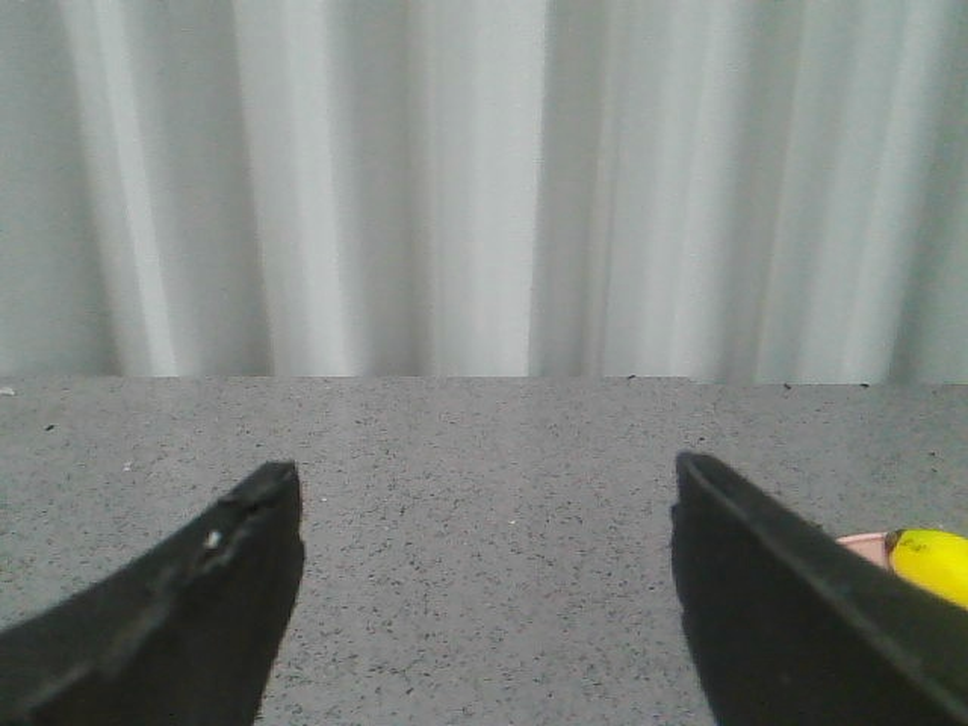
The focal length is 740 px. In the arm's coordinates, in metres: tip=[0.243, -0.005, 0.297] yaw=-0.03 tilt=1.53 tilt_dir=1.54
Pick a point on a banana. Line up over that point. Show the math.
Banana: pixel (929, 558)
Where the gripper would land: below the image
Gap right in the image ≈ 0.226 m
Gap up in the image ≈ 0.193 m
Image right, in the arm's axes = (cos(yaw), sin(yaw)) = (cos(-0.03), sin(-0.03)) = (1.000, -0.030)
Image up, in the arm's axes = (-sin(yaw), cos(yaw)) = (0.030, 1.000)
Move = gap right · image right + gap up · image up = 0.226 · (1.000, -0.030) + 0.193 · (0.030, 1.000) = (0.232, 0.186) m
Target = tip + move = (0.243, -0.005) + (0.232, 0.186) = (0.475, 0.181) m
Distance to move = √(0.232² + 0.186²) = 0.297 m
Lined up already (within 0.02 m)? 0.297 ≥ 0.02, so no
